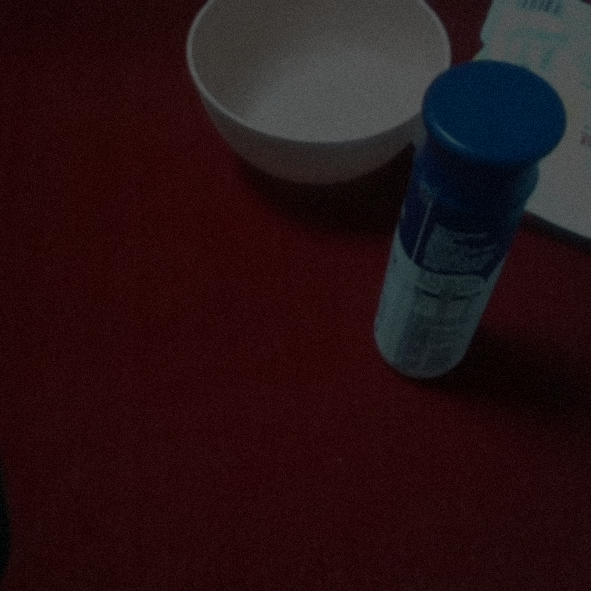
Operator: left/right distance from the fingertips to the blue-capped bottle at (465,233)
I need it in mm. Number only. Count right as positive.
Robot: 69
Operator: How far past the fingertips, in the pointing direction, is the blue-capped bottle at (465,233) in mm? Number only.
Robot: 152
